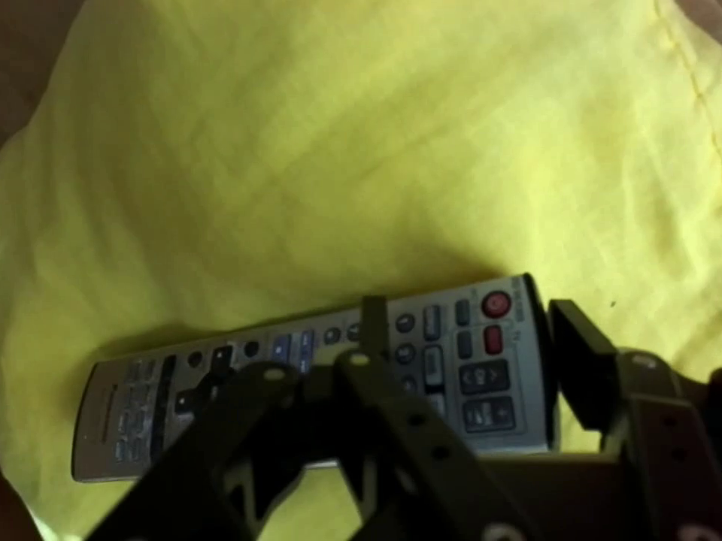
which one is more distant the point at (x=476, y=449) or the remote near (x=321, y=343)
the remote near (x=321, y=343)
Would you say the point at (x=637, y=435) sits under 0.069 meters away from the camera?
no
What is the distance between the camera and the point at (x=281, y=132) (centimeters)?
approximately 16.8 centimeters
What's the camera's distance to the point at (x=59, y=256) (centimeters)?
approximately 24.1 centimeters
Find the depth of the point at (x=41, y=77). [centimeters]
approximately 33.8 centimeters
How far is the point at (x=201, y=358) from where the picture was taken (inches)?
approximately 8.3 inches
